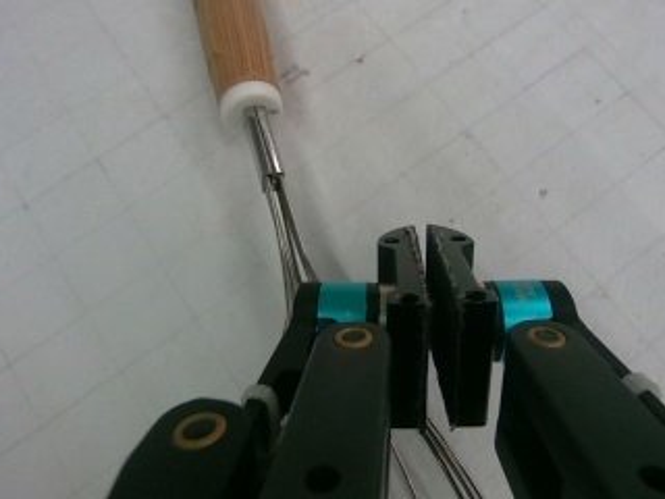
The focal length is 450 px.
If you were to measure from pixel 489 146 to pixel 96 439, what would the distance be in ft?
0.441

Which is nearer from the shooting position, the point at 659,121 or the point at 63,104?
the point at 659,121

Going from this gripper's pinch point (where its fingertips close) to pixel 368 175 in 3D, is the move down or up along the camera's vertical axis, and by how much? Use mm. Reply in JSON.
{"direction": "up", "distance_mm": 28}

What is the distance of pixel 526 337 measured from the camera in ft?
0.217

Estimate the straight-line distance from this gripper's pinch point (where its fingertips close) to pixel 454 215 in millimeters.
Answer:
27

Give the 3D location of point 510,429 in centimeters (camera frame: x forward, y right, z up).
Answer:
(6.9, 2.8, -2.8)

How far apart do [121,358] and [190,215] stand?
0.142 feet

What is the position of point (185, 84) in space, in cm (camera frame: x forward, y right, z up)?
(14.5, -4.5, 5.1)

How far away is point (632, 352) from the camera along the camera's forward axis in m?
0.113

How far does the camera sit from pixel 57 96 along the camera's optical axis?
148 millimetres

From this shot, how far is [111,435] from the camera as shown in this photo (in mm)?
124

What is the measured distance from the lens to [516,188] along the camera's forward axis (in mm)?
126

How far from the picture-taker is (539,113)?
0.427 feet

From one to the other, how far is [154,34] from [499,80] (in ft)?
0.363

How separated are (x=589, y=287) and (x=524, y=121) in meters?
0.052

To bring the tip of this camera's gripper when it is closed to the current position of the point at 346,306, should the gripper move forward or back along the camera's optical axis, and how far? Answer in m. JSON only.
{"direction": "back", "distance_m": 0.030}

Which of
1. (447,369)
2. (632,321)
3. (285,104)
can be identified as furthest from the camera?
(285,104)

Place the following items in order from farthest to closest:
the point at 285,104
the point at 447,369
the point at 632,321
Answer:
the point at 285,104, the point at 632,321, the point at 447,369

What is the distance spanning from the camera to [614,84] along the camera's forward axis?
0.426 ft

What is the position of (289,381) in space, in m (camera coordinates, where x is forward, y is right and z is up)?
(0.071, -0.006, -0.020)

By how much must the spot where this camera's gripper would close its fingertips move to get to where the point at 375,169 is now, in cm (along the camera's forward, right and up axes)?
(2.1, -0.7, 3.0)

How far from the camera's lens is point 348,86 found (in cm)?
13.9

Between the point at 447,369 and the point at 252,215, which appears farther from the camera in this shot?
the point at 252,215

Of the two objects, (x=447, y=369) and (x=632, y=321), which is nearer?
(x=447, y=369)

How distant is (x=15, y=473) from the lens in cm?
12.4

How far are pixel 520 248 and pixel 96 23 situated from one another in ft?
0.496

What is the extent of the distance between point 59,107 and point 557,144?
153mm
